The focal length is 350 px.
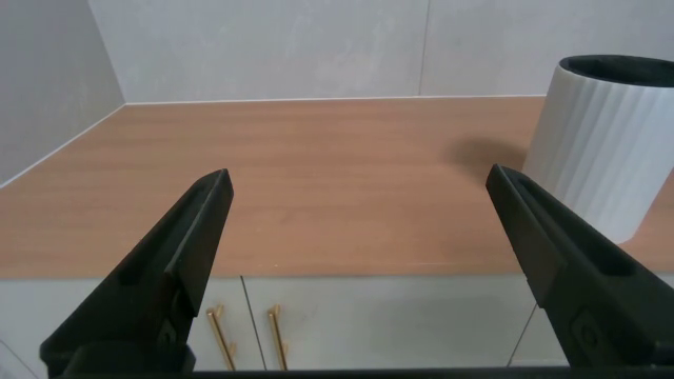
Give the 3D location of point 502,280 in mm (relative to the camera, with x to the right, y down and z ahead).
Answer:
(195, 104, 397)

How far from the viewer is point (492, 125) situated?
0.695 meters

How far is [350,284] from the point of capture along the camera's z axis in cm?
40.0

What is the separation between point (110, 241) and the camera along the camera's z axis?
0.411 m

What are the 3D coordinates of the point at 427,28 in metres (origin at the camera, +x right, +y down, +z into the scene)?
(0.204, -0.369, 0.766)

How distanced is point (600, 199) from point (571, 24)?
612 millimetres

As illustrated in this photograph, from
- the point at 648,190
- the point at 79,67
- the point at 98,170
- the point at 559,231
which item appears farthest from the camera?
the point at 79,67

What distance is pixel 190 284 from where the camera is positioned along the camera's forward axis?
3.49 inches

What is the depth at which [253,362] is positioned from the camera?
0.514 meters

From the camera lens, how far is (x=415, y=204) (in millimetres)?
461

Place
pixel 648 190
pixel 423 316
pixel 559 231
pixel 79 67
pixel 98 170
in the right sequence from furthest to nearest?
pixel 79 67
pixel 98 170
pixel 423 316
pixel 648 190
pixel 559 231

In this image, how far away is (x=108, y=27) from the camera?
0.754m

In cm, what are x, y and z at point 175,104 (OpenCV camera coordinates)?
(-40.3, -21.9, 84.7)

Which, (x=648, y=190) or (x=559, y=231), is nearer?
(x=559, y=231)

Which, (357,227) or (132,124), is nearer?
(357,227)

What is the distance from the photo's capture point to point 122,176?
21.45 inches

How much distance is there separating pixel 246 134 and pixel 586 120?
1.804 ft

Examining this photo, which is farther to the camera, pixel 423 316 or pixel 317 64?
pixel 317 64

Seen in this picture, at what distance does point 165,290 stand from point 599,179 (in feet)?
1.377

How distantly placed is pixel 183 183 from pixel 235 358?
27.6 centimetres

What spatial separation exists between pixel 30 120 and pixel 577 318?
0.792 meters

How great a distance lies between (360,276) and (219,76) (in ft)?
2.136

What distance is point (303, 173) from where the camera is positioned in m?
0.539
